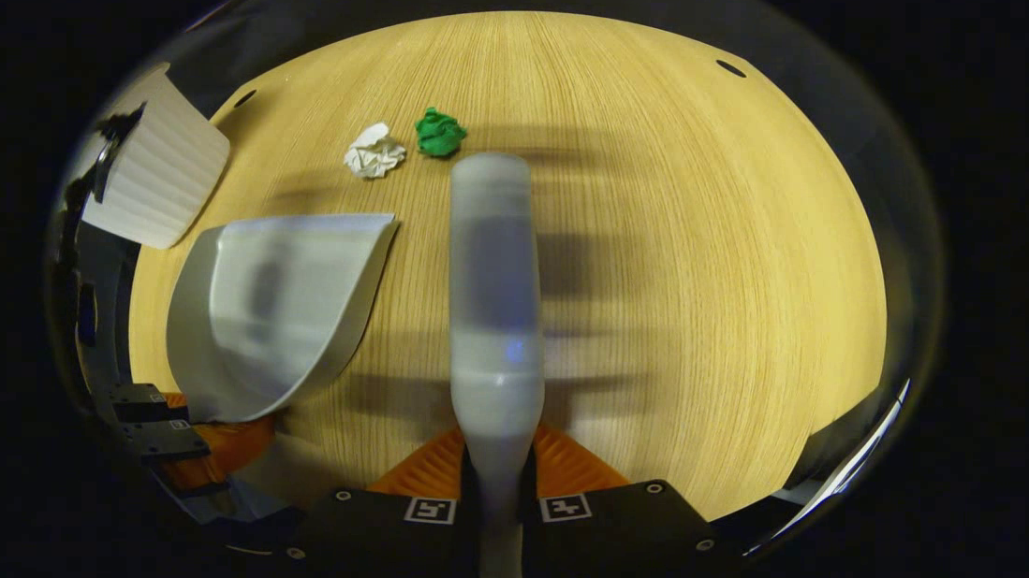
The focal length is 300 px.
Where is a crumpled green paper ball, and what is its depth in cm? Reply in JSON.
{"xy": [438, 131], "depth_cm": 17.0}
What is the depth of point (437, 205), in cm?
18.4
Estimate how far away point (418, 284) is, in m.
0.173
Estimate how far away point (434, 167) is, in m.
0.191
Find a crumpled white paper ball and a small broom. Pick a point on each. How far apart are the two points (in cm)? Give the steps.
Crumpled white paper ball: at (374, 151), depth ≈ 17.4 cm
Small broom: at (492, 317), depth ≈ 10.1 cm
Offset in the image plane ≈ 14.1 cm
Depth offset = 17.4 - 10.1 = 7.3 cm
Total distance = sqrt(offset in the image plane^2 + depth offset^2) = sqrt(14.1^2 + 7.3^2) = 15.9 cm
